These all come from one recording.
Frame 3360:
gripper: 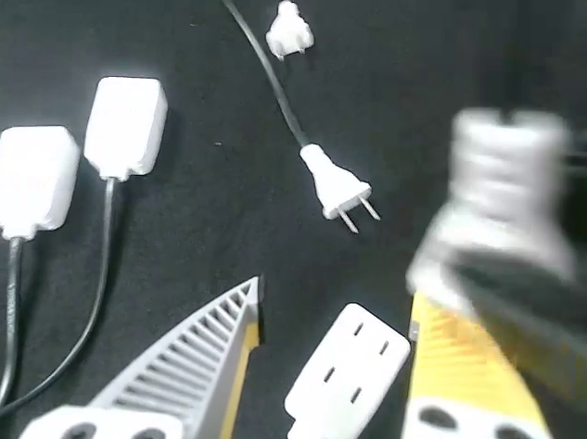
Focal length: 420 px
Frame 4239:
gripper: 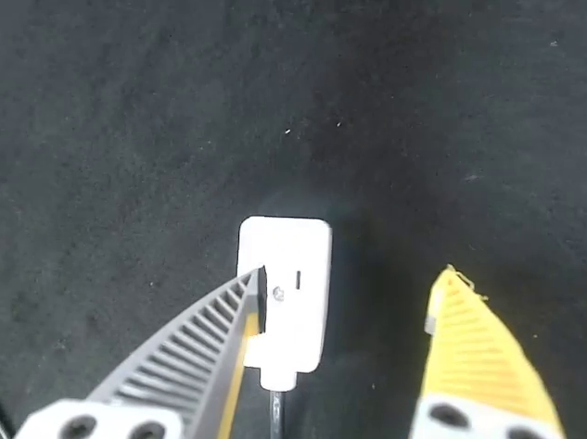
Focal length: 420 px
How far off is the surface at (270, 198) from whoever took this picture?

16.0 cm from the camera.

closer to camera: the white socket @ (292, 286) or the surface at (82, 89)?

Should be the white socket @ (292, 286).

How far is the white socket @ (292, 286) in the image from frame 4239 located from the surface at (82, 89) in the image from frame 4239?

Around 12.5 cm, point to point.

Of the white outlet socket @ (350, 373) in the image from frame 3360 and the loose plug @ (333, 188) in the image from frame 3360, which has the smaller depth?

The closer one is the white outlet socket.

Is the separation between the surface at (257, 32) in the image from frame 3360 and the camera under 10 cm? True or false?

false

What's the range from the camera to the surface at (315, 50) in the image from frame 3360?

The depth is 25.6 cm.

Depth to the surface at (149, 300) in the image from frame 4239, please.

The depth is 16.4 cm.

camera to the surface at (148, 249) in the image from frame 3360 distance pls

It's 20.1 cm away.

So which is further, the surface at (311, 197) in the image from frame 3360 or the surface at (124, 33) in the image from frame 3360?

The surface at (124, 33) in the image from frame 3360 sits farther back.

